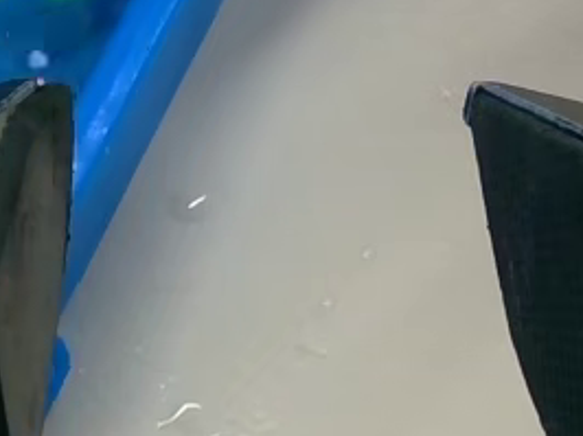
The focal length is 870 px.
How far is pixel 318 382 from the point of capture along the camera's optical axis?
230 mm

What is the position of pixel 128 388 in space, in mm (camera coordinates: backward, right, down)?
(-221, -42, 43)

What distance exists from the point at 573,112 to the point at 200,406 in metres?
0.161

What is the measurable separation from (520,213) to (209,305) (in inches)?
6.22

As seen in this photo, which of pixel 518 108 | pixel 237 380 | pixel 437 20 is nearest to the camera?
pixel 518 108

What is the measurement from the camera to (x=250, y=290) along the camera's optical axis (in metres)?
0.240

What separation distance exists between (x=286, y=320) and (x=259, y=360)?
0.044ft

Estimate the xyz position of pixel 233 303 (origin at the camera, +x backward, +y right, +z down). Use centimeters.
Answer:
(-23.7, -1.6, 2.3)

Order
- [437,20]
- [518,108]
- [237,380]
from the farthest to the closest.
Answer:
[437,20] > [237,380] > [518,108]

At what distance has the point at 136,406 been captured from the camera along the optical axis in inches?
8.65

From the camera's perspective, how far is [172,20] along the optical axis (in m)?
0.176

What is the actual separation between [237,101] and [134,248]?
59mm

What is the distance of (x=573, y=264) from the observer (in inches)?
2.95

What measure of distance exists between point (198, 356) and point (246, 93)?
0.283ft

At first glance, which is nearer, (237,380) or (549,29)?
(237,380)

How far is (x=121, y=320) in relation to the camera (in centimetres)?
22.9

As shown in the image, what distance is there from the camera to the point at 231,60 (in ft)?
0.895

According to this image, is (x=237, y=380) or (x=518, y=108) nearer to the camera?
(x=518, y=108)

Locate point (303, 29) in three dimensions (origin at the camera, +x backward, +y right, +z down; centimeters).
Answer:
(-28.7, 0.4, -6.3)

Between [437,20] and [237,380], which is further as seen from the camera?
[437,20]

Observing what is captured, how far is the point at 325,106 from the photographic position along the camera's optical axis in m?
0.273

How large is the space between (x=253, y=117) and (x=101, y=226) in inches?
2.54

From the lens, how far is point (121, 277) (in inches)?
9.24
